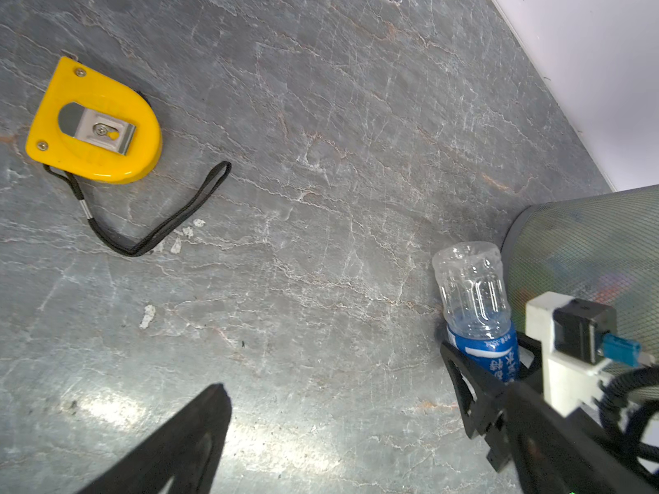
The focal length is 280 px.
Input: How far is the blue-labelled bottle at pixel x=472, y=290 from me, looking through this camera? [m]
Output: ~0.239m
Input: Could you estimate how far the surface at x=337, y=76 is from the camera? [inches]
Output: ~10.1in
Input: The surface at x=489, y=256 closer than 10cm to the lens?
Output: no
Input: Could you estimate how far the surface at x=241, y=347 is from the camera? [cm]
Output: ~23.1cm
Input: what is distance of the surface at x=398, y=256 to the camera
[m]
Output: ~0.285m
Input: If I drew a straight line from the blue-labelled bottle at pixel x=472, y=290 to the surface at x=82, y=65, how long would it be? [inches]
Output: ~12.1in
